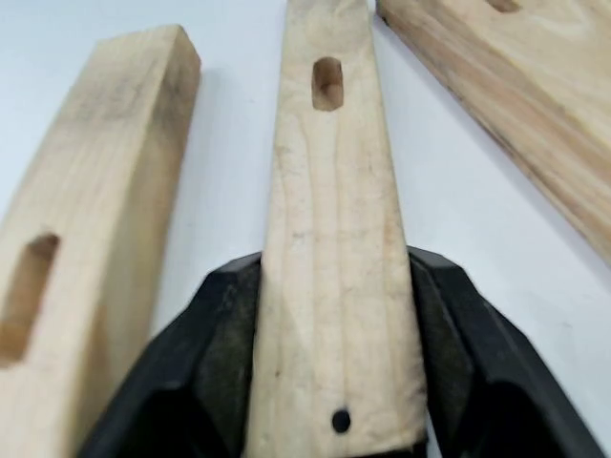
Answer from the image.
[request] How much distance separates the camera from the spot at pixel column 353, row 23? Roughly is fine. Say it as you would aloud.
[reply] five inches
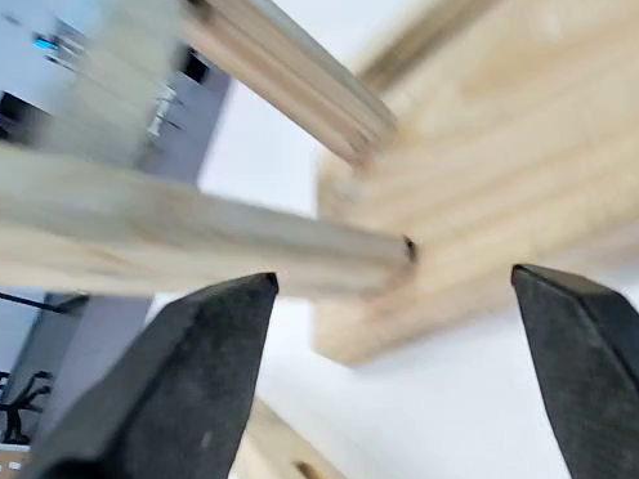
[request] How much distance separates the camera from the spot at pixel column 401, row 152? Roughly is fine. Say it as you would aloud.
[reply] eight inches
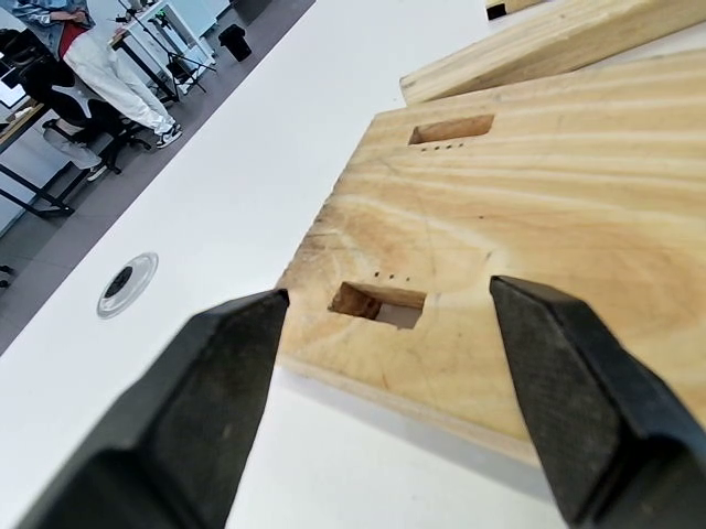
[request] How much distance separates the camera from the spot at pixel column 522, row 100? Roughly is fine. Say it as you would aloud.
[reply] six inches
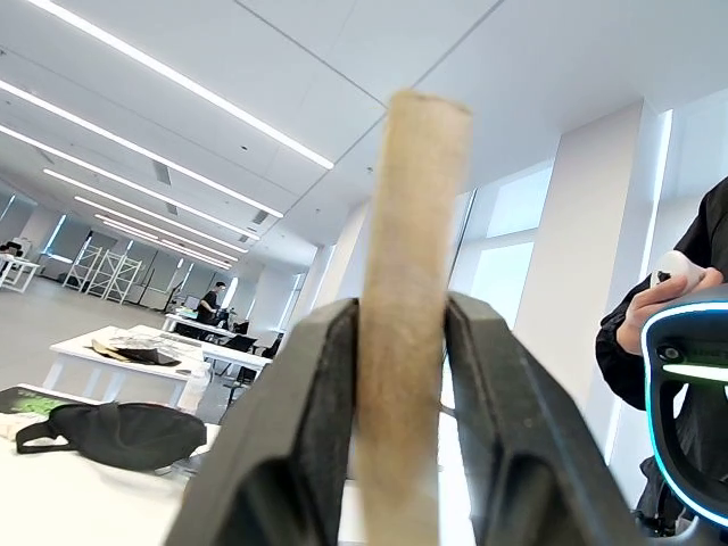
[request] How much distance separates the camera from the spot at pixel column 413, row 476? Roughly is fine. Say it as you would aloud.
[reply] three inches
